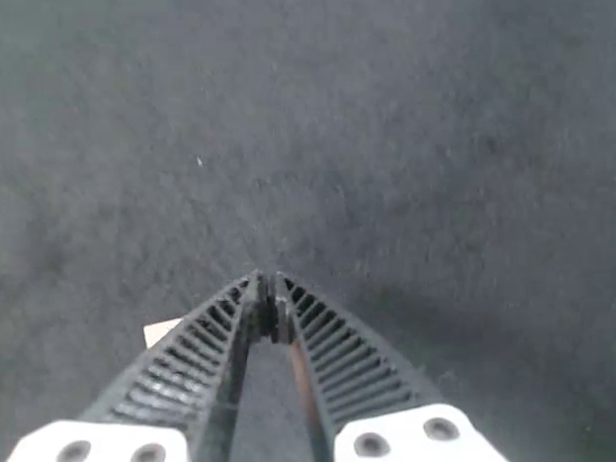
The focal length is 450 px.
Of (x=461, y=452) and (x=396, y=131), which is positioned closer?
(x=461, y=452)

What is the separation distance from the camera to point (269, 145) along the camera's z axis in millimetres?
157

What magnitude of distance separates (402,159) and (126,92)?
4.21 inches

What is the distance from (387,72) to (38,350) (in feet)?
0.515

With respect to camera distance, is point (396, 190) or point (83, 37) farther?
point (83, 37)

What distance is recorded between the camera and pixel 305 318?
0.108 m

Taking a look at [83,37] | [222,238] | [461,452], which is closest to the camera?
[461,452]

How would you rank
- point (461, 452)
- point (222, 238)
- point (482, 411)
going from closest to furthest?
point (461, 452), point (482, 411), point (222, 238)

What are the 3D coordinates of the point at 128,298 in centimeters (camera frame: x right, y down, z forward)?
(-6.3, 2.4, 15.8)

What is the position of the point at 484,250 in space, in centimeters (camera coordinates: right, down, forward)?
(5.4, 0.6, 14.0)

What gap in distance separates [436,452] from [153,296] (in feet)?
0.368

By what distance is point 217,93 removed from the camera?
16.3 centimetres

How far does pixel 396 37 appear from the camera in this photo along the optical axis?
15.4 cm

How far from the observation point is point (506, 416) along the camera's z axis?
13.3 centimetres

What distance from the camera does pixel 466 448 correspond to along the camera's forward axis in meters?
0.074

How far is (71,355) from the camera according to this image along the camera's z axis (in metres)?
0.159

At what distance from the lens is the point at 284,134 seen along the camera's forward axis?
0.156 m

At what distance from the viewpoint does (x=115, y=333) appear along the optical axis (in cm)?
15.7

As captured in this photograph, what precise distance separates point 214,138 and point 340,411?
0.109m

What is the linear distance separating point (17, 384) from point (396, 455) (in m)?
0.149

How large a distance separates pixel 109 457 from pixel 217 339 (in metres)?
0.033

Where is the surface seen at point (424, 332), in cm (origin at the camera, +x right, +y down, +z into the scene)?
(3.6, 3.1, 13.9)
